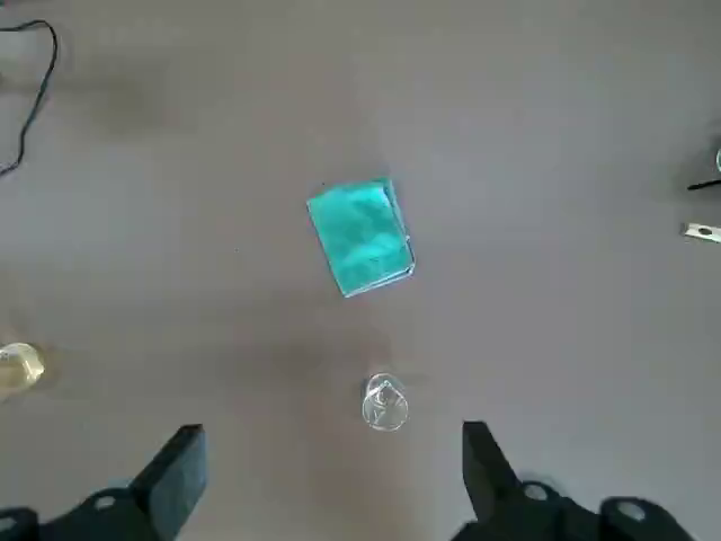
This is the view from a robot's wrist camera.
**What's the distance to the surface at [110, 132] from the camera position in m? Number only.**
0.616

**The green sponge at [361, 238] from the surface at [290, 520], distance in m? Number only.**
0.444

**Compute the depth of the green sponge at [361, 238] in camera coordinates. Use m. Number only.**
0.603

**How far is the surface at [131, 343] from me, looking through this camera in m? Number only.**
0.647

